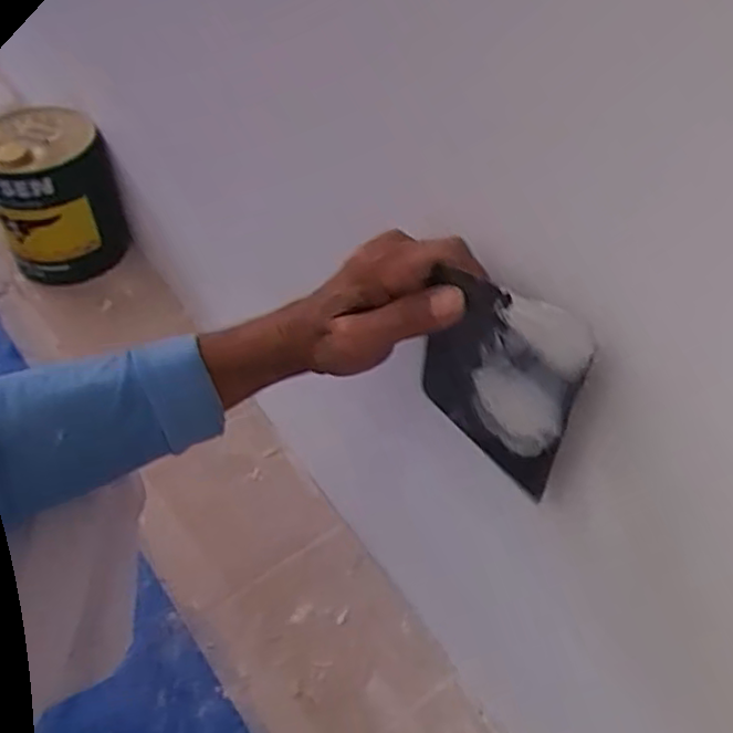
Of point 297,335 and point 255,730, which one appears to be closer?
point 297,335

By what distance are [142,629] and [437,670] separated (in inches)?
12.57

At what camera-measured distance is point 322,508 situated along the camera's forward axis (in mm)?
896

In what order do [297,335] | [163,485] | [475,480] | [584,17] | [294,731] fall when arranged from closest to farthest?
[584,17] < [297,335] < [294,731] < [475,480] < [163,485]

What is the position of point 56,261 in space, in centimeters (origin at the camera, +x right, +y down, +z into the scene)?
(-47.0, -16.1, 109.6)

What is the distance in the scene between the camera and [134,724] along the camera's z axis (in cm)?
73.2

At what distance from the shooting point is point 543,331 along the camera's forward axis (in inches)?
13.49

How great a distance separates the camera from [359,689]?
761mm

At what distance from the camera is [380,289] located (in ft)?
1.26

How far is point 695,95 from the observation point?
34.7 centimetres

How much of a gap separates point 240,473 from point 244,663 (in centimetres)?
23.6

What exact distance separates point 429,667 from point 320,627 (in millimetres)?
126

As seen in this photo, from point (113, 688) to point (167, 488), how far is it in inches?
9.30

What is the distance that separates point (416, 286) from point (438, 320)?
0.02m

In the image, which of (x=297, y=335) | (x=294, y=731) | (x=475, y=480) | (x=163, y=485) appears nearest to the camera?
(x=297, y=335)

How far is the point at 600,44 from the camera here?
0.952ft

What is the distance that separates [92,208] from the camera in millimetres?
1072

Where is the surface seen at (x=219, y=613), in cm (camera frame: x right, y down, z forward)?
(-16.0, 26.8, 80.5)

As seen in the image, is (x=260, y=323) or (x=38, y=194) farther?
(x=38, y=194)

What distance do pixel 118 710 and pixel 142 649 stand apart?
0.193 ft

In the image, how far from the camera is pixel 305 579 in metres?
0.83

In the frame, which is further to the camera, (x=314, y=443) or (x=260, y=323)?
(x=314, y=443)

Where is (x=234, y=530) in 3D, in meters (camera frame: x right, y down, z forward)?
(-0.157, 0.195, 0.876)
